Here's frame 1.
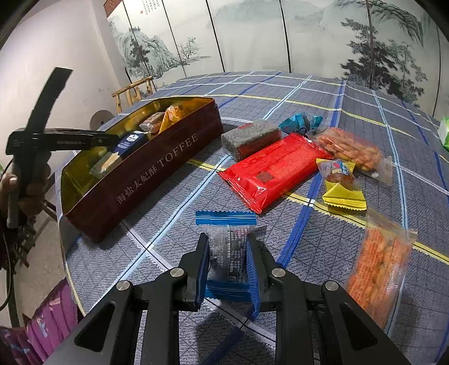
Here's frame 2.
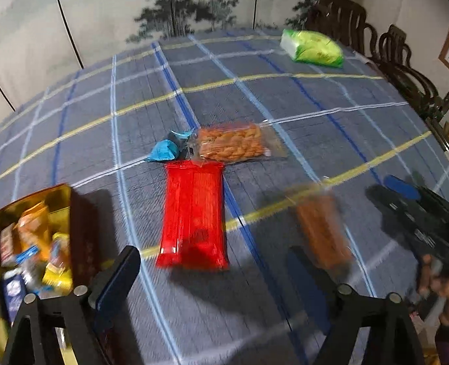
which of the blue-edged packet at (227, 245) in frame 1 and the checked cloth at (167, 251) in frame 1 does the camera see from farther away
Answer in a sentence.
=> I'd go with the checked cloth.
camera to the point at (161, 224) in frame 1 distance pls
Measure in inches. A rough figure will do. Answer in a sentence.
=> I'd estimate 6in.
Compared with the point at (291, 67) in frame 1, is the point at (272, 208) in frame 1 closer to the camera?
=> Yes
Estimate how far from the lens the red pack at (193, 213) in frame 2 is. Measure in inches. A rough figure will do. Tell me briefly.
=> Depth: 7in.
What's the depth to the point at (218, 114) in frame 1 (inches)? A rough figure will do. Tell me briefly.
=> Roughly 9in.
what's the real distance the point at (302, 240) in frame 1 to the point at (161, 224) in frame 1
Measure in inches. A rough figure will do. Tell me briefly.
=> About 5in apart.
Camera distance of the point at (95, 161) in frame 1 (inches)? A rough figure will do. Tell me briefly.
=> 11in or so.
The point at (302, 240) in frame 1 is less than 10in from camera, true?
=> Yes
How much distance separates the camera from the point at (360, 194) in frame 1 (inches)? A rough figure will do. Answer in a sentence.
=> The point at (360, 194) in frame 1 sits about 5in away.
